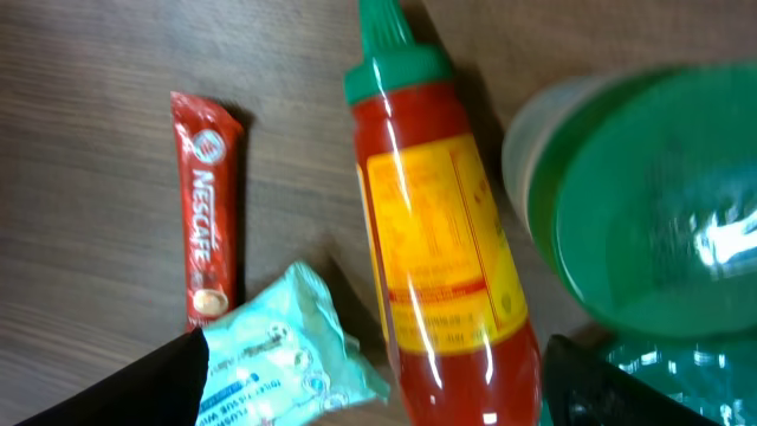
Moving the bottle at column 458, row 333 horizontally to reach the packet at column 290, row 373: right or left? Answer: left
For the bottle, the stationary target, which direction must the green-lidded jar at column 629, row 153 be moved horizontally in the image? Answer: left
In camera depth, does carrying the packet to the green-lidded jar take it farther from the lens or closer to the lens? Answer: closer
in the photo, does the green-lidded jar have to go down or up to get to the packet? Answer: down
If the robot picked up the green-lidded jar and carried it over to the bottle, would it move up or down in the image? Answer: down
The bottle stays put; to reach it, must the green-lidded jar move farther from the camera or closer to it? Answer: farther
